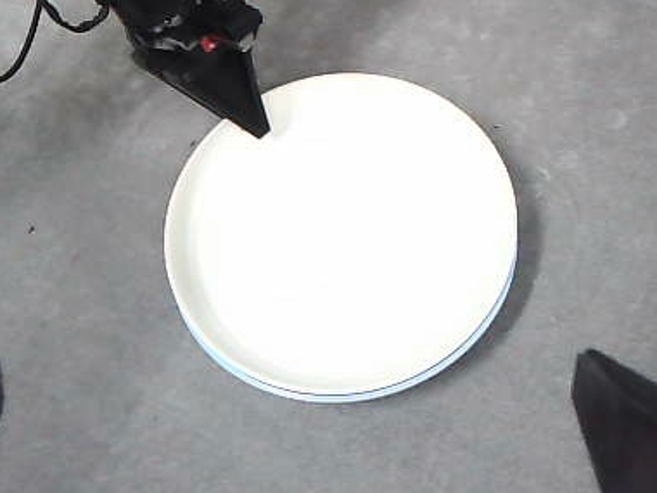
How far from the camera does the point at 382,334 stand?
441mm

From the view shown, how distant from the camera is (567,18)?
0.538 metres

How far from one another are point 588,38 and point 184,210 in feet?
0.962

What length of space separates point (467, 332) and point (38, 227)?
286mm

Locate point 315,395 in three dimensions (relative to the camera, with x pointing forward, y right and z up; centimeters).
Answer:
(41.5, -0.7, -7.8)

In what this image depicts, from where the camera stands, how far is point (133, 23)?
418 mm

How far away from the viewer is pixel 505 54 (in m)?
0.530

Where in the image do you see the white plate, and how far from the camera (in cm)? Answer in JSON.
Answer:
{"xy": [344, 237], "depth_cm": 47.2}

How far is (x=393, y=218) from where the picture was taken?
1.562 feet

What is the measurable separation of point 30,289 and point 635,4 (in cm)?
44.4

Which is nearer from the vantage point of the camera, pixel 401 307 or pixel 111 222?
pixel 401 307

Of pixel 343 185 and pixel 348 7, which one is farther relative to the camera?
pixel 348 7

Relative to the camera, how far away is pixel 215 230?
0.476 metres

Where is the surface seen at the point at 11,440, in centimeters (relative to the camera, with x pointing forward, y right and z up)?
(44.1, -17.8, -10.9)

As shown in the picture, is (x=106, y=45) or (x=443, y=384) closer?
(x=443, y=384)

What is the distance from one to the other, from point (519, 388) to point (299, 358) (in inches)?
4.61

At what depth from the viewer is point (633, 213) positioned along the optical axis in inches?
18.08

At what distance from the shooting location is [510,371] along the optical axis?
1.392 feet
